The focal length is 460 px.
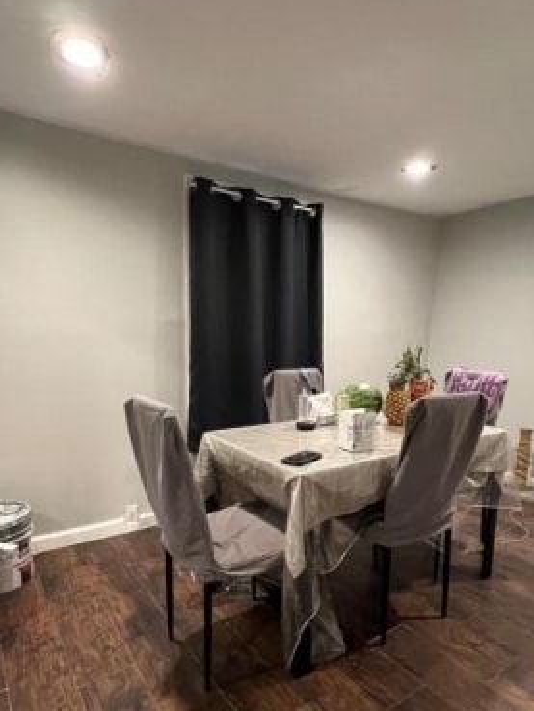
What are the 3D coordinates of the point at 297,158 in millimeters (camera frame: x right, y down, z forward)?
(205, -1162, 3084)

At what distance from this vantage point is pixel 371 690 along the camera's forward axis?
1469mm

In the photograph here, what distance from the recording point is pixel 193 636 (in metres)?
1.79

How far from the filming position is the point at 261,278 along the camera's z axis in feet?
10.7

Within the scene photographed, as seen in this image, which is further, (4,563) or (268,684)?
(4,563)

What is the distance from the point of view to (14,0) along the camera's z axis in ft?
5.75

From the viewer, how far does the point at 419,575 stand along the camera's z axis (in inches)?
90.5

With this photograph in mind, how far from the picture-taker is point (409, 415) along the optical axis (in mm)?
1563

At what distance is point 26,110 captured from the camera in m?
2.57

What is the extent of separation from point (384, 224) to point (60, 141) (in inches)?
101

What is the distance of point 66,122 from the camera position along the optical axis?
106 inches

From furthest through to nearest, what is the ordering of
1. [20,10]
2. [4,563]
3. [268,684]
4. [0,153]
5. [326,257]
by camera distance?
[326,257], [0,153], [4,563], [20,10], [268,684]

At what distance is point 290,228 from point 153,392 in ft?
4.85

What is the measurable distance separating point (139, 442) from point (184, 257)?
5.59ft

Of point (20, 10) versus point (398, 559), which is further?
point (398, 559)

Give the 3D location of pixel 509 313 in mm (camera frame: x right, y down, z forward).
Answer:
(2062, -321, 3904)

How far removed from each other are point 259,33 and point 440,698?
2442 mm

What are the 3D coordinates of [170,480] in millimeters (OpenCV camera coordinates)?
(-305, 413, 1457)

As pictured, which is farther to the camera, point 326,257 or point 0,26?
point 326,257

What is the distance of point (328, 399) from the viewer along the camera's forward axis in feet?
7.63

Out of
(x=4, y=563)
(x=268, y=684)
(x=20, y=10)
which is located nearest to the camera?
(x=268, y=684)

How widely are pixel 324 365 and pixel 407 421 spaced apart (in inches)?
90.3

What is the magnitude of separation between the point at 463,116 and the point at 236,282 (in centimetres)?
158
